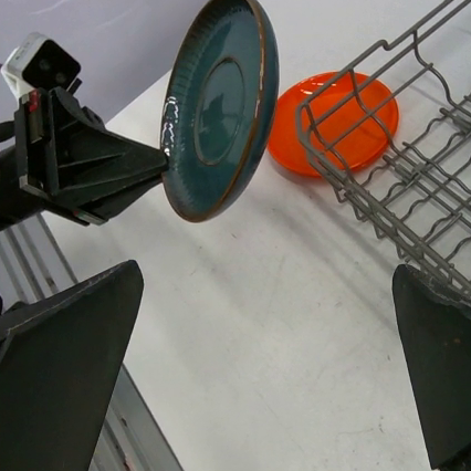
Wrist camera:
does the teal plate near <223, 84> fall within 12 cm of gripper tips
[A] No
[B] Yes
A
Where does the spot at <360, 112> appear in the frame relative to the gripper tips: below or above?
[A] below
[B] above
B
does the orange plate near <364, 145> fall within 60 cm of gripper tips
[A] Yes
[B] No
A
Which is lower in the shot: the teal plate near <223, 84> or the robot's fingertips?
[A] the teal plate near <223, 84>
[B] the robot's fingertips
B
